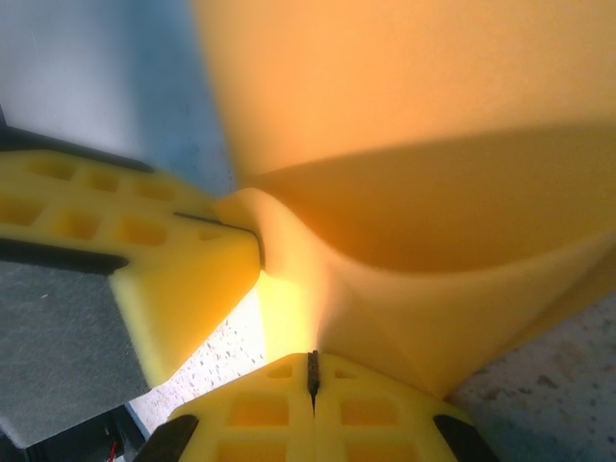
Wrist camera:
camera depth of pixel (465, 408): 2.7 in
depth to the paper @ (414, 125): 2.4 in
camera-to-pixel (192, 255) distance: 3.1 in
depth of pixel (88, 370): 3.0 in
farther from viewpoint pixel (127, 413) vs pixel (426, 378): Pixel (127, 413)
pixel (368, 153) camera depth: 2.7 in
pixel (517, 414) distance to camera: 2.4 in
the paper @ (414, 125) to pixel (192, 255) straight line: 2.0 in
